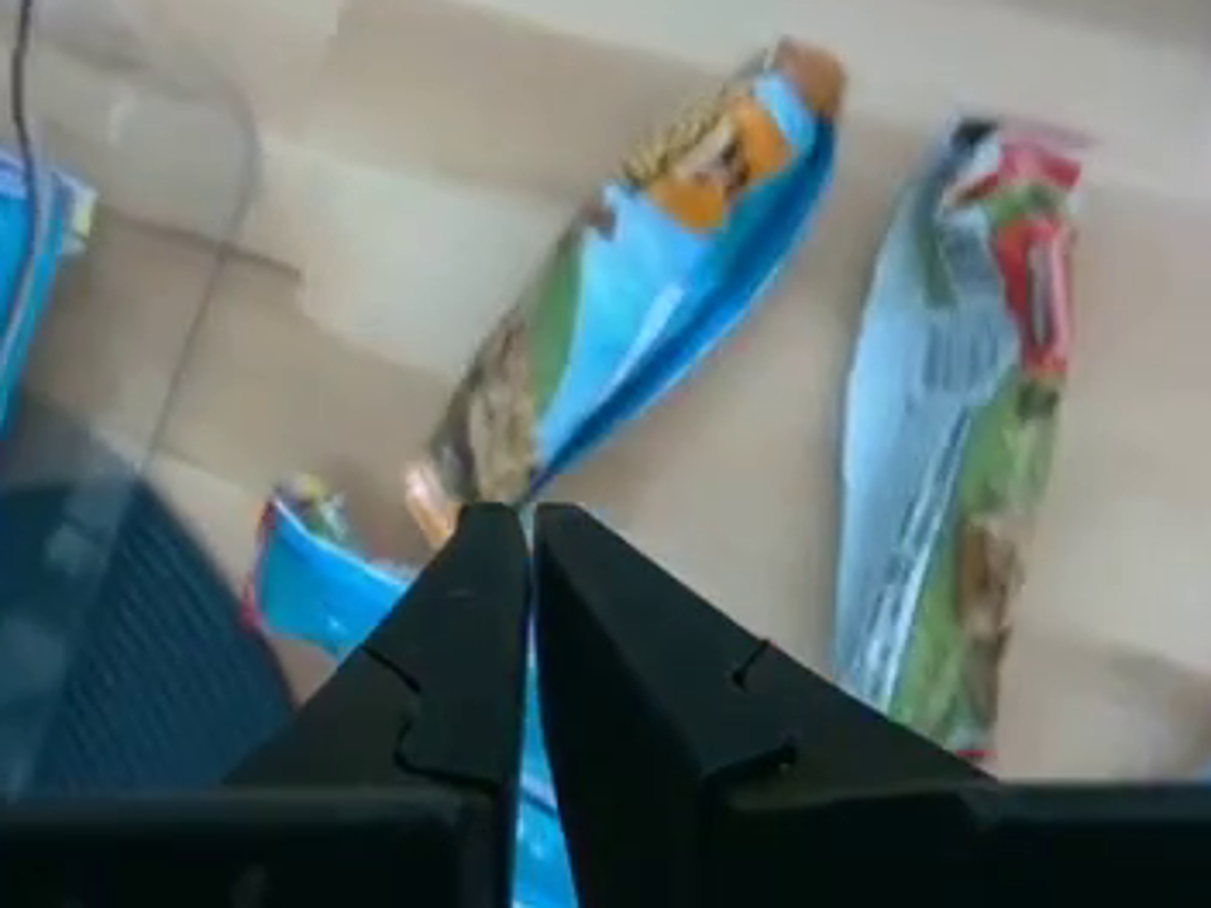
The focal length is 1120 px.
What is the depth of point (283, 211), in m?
0.283
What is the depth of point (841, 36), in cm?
24.4
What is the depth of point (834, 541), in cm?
24.1
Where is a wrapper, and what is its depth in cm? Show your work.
Position in the image: (965, 355)
Opposite edges: (846, 408), (1052, 450)
Apparent size = √((1052 − 846)² + (450 − 408)²) = 210 px
Physical size ≈ 4.0 cm
Depth = focal length × physical size / apparent size = 1120 × 4.0 / 210 = 21.3 cm
